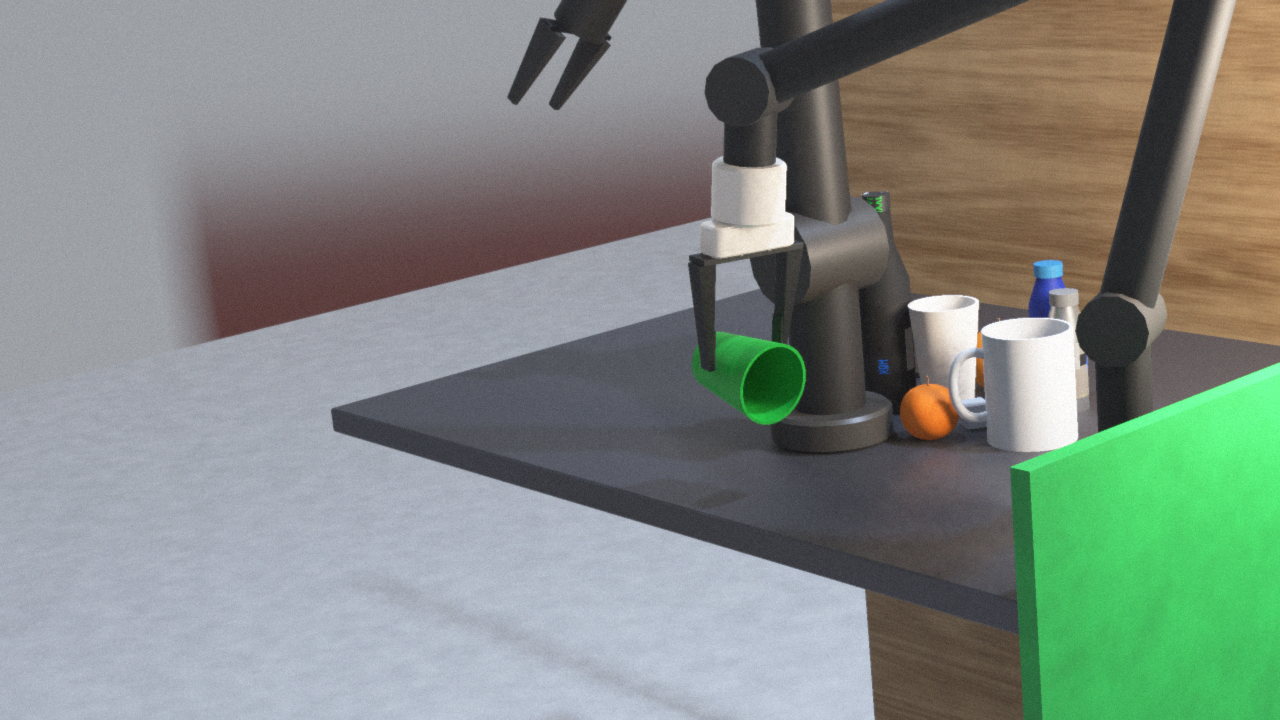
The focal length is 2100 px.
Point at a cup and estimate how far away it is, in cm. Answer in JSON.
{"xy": [754, 376], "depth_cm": 203.8}
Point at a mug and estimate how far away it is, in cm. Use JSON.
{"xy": [1024, 384], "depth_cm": 206.1}
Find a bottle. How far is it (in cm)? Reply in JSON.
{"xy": [887, 320], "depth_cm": 224.4}
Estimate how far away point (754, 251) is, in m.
1.96
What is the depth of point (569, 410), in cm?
239.1
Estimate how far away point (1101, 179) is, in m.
2.63
